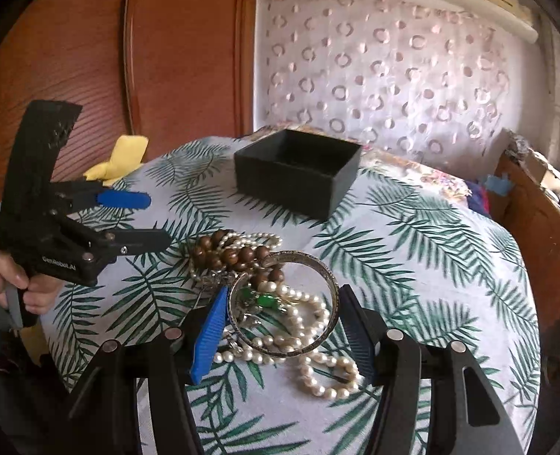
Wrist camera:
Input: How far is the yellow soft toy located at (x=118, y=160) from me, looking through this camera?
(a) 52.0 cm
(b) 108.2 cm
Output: a
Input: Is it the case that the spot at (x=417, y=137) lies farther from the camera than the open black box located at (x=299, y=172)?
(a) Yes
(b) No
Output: a
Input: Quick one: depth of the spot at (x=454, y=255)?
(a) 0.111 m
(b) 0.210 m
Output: b
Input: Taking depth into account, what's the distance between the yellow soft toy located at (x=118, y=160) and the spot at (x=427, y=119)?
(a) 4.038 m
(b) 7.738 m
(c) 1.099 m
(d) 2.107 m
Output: d
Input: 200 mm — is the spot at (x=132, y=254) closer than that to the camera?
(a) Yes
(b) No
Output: a
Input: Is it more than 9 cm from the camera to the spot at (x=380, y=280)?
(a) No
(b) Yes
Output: b
